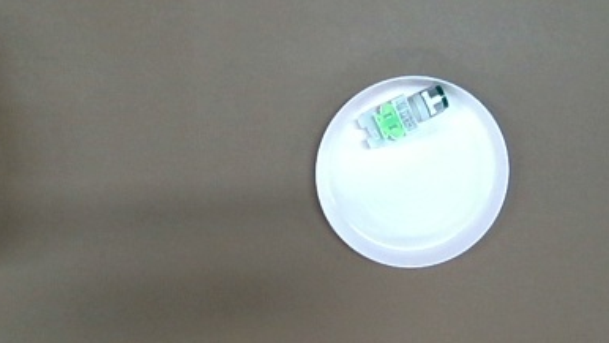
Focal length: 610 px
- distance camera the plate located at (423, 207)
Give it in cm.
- 60.3 cm.
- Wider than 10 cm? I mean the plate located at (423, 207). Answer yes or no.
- Yes.
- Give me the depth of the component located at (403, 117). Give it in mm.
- 564 mm.
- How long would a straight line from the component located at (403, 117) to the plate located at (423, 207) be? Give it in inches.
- 3.8 in.
